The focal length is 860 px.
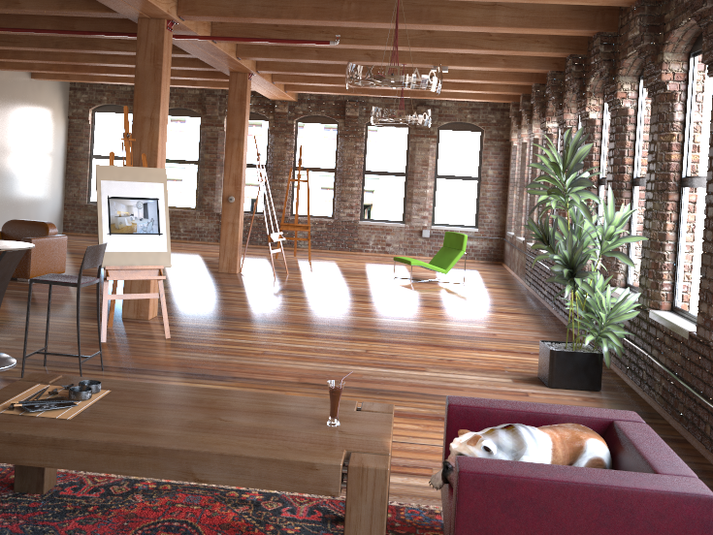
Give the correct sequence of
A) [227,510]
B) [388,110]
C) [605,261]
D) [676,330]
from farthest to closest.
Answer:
[388,110] > [605,261] > [676,330] > [227,510]

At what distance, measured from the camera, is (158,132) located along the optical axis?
28.2 ft

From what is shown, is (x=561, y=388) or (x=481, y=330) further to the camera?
(x=481, y=330)

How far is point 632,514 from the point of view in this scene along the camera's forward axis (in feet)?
9.93

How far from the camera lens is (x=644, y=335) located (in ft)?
23.0

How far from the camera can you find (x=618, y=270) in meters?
8.32

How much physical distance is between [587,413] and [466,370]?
352 cm

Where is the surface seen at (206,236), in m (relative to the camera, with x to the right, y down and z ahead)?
(-3.18, -0.66, 18.04)

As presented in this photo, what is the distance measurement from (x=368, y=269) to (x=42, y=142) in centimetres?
720

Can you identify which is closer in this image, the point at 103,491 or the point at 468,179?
the point at 103,491

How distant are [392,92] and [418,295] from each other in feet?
16.5

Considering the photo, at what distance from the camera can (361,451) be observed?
3337 mm

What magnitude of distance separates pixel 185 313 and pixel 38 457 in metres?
6.14

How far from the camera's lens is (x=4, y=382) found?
603cm

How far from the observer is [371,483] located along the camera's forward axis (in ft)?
10.4

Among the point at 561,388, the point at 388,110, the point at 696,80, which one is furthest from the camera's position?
the point at 388,110

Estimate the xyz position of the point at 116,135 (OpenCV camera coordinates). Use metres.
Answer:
(-5.16, -2.84, 18.13)

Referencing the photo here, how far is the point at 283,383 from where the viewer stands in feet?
21.6

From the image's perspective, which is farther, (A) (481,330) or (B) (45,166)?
(B) (45,166)

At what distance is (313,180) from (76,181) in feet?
16.8

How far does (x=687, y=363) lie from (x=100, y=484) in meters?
3.89

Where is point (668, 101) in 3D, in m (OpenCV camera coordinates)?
(2.44, -1.30, 6.76)

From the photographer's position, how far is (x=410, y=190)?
58.0 feet
